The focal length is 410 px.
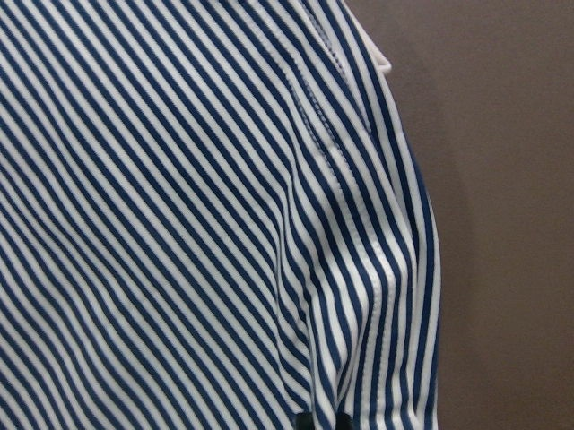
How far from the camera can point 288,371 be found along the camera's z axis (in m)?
0.178

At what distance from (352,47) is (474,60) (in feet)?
0.176

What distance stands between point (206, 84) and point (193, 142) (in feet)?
0.083

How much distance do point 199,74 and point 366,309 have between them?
119mm

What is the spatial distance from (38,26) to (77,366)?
153 mm

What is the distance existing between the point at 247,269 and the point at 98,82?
10.3 cm

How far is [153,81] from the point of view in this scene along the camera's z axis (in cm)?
17.8

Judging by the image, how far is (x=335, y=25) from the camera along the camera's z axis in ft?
0.552

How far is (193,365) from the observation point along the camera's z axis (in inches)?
7.37

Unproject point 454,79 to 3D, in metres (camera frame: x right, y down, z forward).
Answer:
(0.070, -0.057, 0.176)

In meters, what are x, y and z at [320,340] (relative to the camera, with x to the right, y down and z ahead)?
(0.013, 0.050, 0.162)

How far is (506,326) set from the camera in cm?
17.3

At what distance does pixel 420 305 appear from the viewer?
0.551 feet

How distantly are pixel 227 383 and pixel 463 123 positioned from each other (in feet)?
0.503

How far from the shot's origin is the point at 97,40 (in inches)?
7.03

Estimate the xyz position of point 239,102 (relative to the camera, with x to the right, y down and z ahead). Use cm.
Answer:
(-2.0, -4.7, 17.5)

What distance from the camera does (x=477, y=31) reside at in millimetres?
175

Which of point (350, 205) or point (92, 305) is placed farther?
point (92, 305)

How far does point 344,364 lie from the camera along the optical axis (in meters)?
0.157
